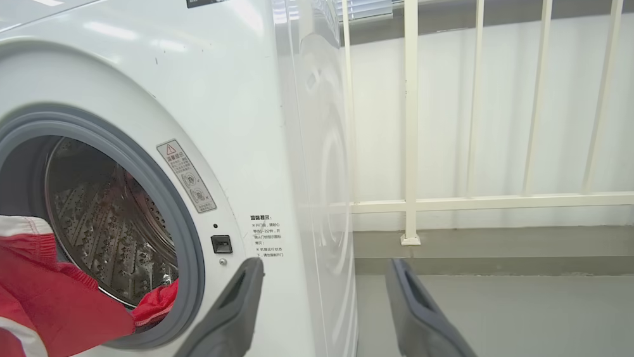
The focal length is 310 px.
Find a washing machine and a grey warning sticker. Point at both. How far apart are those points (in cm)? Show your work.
Washing machine: pixel (127, 111), depth ≈ 31.0 cm
Grey warning sticker: pixel (170, 149), depth ≈ 31.6 cm
Offset across the image ≈ 5.5 cm
Depth offset = 31.6 − 31.0 = 0.6 cm
Straight-line distance = √(offset across the image² + depth offset²) = √(5.5² + 0.6²) = 5.5 cm
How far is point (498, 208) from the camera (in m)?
1.12
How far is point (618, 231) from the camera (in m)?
1.04
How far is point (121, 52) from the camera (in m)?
0.28
